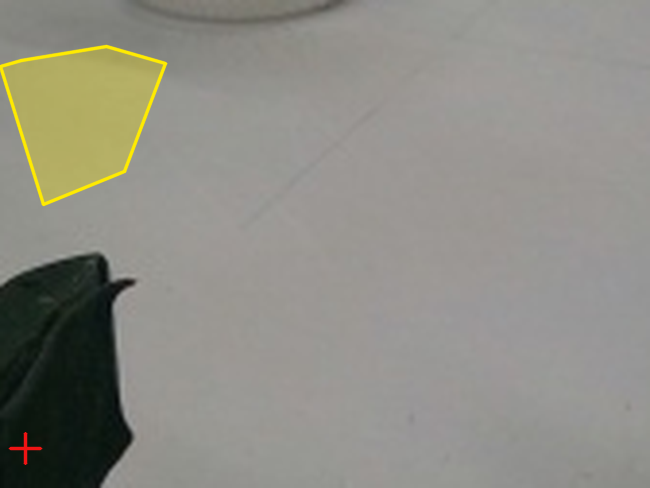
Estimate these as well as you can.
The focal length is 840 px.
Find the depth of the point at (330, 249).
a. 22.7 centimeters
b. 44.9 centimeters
a. 22.7 centimeters
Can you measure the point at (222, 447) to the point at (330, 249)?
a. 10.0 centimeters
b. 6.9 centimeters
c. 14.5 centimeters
b. 6.9 centimeters
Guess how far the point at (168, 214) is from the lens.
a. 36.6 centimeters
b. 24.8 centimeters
b. 24.8 centimeters
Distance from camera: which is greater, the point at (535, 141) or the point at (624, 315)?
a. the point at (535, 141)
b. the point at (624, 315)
a. the point at (535, 141)
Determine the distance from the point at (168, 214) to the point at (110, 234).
1.8 centimeters.
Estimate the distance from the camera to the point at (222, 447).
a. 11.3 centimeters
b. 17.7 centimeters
b. 17.7 centimeters
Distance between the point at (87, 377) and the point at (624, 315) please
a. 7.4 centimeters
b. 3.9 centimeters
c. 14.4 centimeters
c. 14.4 centimeters
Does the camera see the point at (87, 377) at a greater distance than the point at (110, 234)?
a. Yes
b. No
b. No
